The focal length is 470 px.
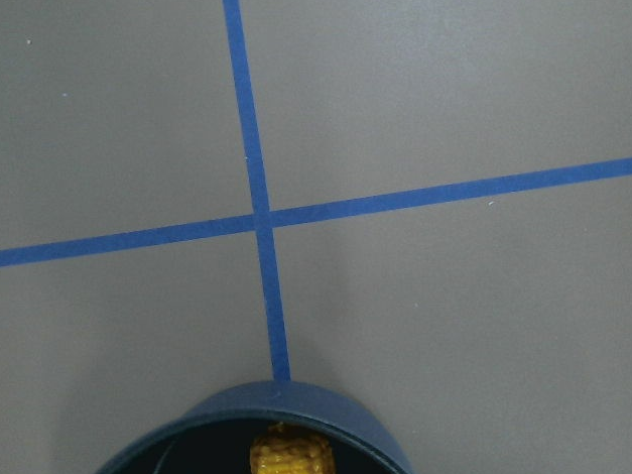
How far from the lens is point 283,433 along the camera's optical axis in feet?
0.80

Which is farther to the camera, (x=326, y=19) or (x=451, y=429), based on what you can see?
(x=326, y=19)

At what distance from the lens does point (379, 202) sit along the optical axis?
0.27 m

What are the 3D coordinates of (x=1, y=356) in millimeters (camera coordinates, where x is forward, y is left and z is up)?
(274, 186, -71)

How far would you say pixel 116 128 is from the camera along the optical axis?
0.931 ft

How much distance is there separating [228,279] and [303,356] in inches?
2.46

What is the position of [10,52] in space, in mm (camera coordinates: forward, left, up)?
(291, 193, 116)

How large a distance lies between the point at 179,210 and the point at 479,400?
20.4cm

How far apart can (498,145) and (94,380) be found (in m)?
0.27

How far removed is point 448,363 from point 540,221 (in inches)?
3.86

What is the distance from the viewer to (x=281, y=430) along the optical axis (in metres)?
0.25

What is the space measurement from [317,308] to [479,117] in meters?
0.15

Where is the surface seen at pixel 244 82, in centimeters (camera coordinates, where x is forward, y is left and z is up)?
(28.3, 4.4, 9.5)

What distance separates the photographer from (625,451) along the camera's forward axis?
256mm

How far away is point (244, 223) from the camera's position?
0.28 meters

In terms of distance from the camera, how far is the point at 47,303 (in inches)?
10.85

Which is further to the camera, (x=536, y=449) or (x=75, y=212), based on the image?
(x=75, y=212)

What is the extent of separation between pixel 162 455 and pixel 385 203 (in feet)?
0.62

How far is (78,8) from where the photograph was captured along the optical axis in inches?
11.50

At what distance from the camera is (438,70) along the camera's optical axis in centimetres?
28.0

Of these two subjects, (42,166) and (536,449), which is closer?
(536,449)
